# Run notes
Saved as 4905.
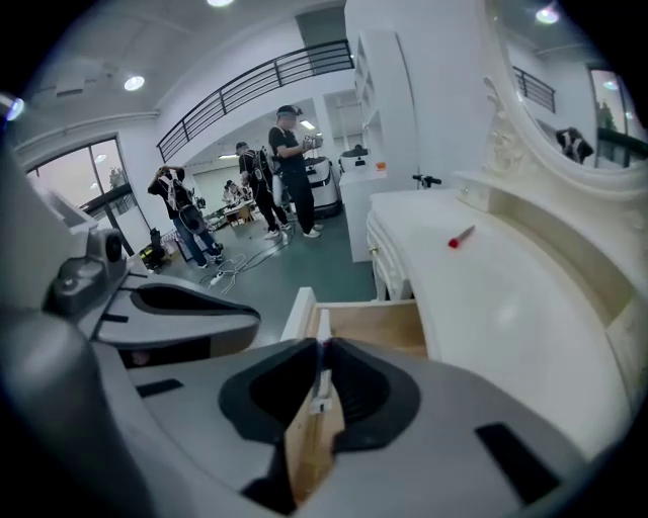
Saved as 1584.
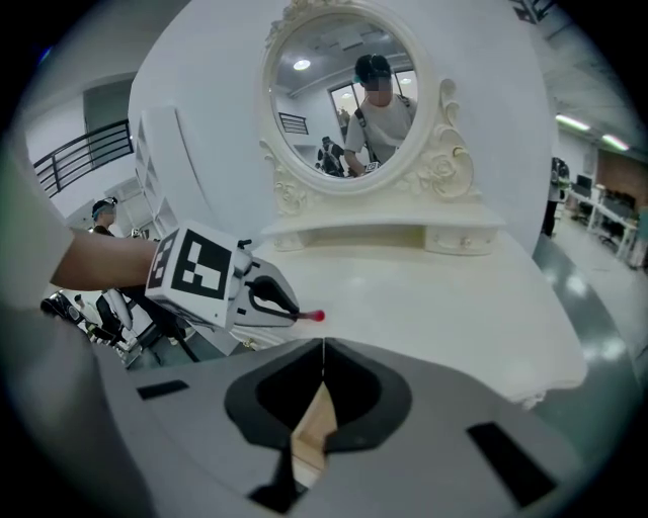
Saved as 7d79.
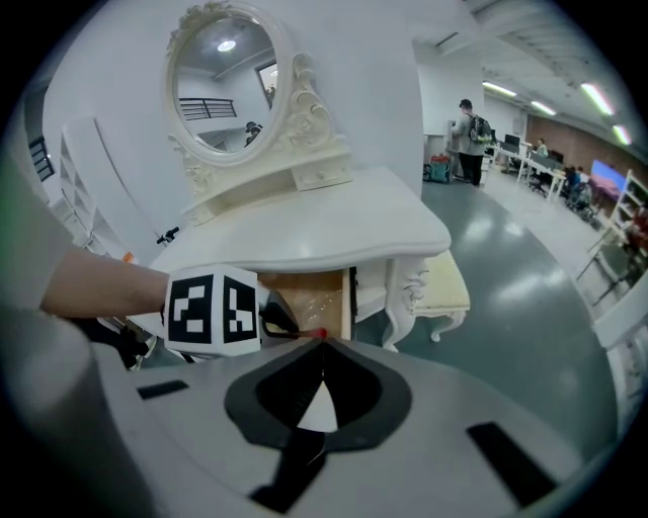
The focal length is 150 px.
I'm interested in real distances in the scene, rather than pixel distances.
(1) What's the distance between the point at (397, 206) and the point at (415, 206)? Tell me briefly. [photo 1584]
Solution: Just about 0.05 meters.
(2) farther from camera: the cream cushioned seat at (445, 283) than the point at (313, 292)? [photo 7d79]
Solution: yep
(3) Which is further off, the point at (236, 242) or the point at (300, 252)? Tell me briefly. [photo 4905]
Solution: That's the point at (236, 242).
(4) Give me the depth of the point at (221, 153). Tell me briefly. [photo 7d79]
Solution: 0.50 meters, roughly.
